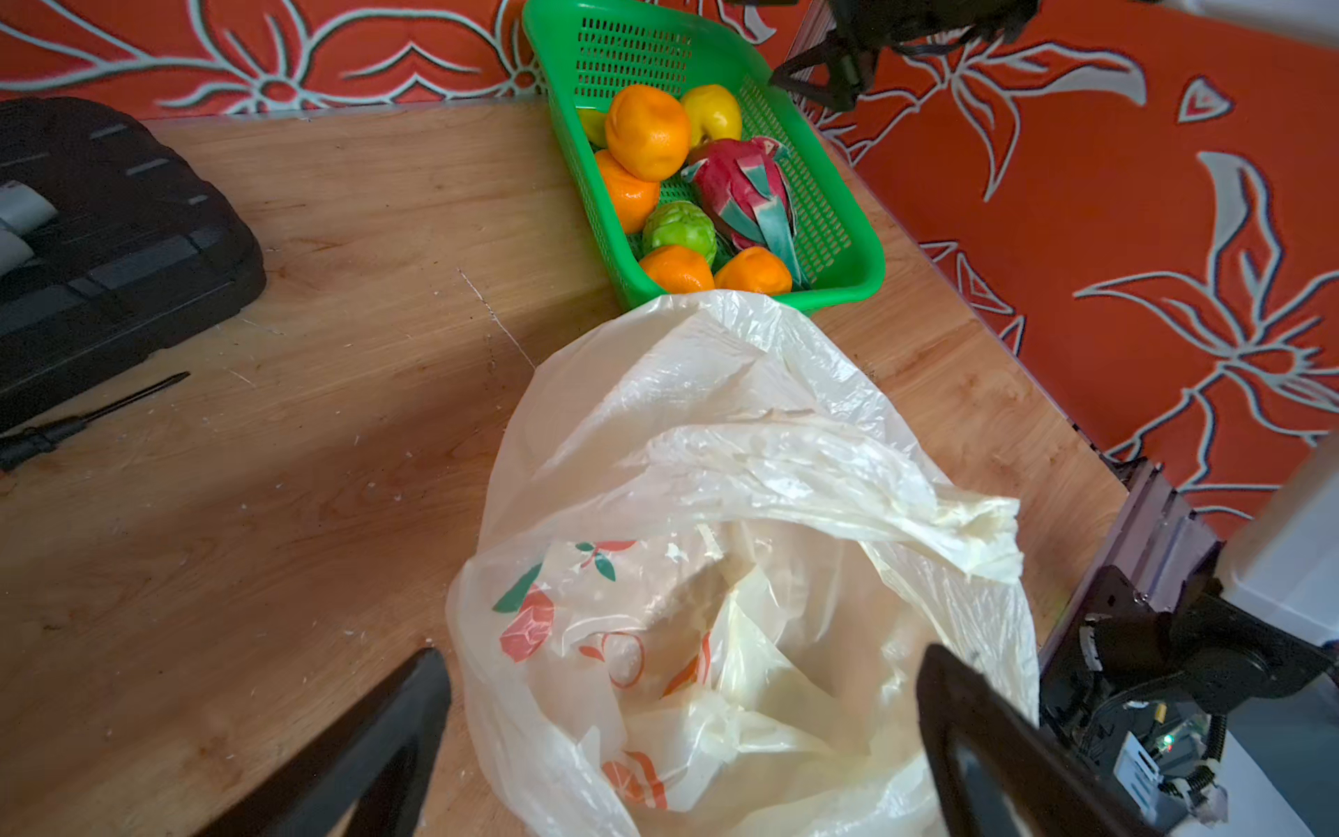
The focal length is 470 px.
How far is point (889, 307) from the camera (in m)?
0.57
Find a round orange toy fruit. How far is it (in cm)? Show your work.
Location: (648, 129)
Opposite edges: (606, 119), (689, 147)
Size in the image = √((689 - 606)² + (147 - 119)²) = 88 px
Physical size ≈ 7.5 cm
Depth = focal length × physical size / size in the image = 470 × 7.5 / 88 = 40.1 cm
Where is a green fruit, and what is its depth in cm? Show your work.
Location: (676, 224)
Opposite edges: (646, 222), (716, 236)
Size in the image = √((716 - 646)² + (236 - 222)²) = 71 px
Physical size ≈ 6.3 cm
Depth = focal length × physical size / size in the image = 470 × 6.3 / 71 = 41.7 cm
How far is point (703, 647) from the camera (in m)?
0.28
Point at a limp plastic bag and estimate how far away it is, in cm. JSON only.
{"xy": [732, 556], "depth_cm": 32.8}
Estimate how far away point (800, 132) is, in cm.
49.1
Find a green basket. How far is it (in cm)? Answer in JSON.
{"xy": [607, 44], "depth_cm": 50.3}
